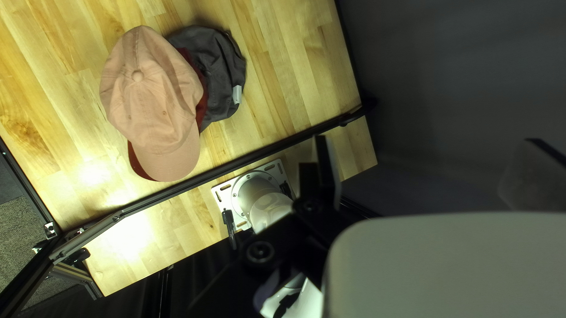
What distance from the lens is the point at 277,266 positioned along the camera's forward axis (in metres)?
0.091

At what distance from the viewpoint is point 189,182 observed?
69.8cm

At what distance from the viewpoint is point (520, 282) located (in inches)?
2.41

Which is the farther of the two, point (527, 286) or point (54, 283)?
point (54, 283)

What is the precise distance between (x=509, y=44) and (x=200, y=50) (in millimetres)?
513

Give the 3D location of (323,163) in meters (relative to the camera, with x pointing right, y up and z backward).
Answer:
(0.016, 0.000, -0.119)

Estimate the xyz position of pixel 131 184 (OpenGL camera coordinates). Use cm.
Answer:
(-32.3, -4.7, -66.7)

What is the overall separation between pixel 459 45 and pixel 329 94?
1.046 ft

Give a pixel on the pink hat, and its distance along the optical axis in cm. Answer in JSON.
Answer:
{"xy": [151, 101], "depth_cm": 53.0}

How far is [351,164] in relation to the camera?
82.9cm

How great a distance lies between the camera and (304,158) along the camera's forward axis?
0.791 meters

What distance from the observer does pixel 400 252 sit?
0.069m

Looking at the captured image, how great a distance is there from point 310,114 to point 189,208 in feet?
1.204

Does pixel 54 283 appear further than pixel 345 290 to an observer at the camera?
Yes

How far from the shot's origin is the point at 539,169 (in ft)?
0.407

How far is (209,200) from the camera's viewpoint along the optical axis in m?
0.735

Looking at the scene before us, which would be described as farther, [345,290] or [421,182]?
[421,182]

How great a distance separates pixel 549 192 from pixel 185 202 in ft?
2.247
